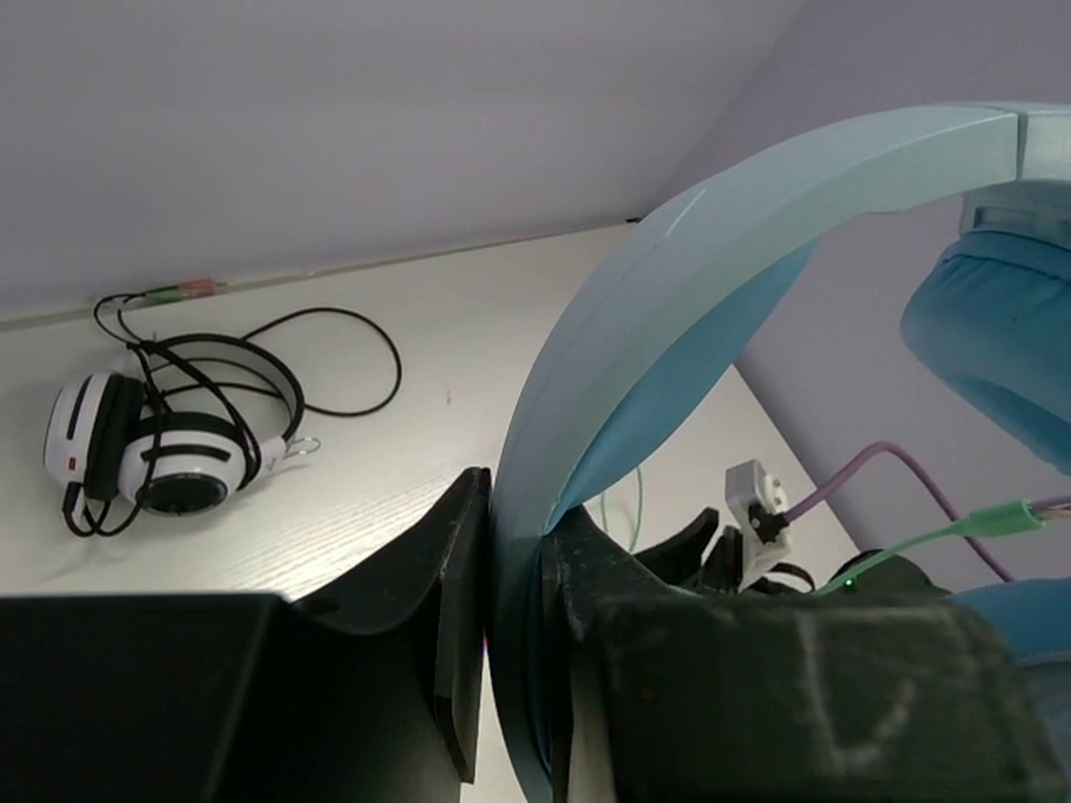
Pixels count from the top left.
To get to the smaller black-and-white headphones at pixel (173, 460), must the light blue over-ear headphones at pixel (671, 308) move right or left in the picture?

Left.

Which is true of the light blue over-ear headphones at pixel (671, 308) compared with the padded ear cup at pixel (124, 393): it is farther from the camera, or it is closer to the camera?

Closer.

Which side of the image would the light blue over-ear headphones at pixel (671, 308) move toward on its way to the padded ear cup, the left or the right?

Left.

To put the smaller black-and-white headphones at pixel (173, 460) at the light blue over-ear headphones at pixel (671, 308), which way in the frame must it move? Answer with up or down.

Up.

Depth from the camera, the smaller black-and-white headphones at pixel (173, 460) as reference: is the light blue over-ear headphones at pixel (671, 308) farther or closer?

Closer.

